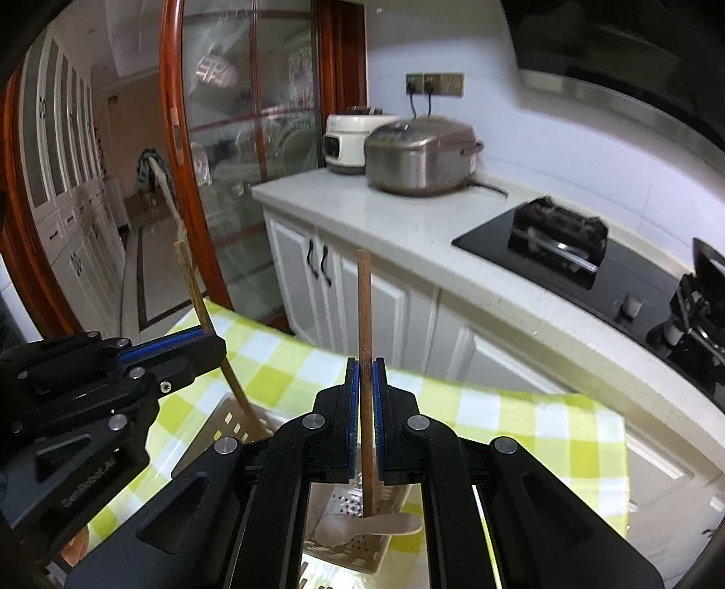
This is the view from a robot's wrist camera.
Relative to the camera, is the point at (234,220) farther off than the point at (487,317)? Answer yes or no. yes
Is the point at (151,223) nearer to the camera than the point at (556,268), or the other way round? I'd say the point at (556,268).
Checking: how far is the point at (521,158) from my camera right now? The depth is 71.6 cm.
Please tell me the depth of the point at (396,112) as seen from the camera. Estimated at 97.6 cm.
